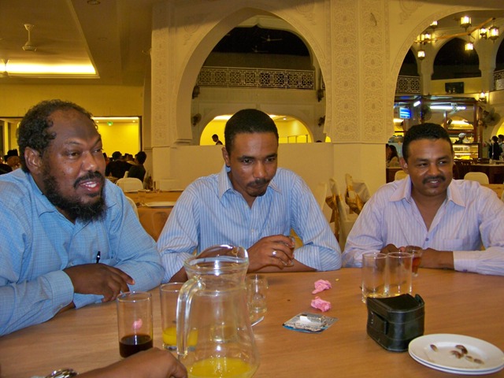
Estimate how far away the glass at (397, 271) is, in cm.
125.5
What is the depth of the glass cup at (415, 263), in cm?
147.8
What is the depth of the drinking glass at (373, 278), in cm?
122.3
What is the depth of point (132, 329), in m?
0.868
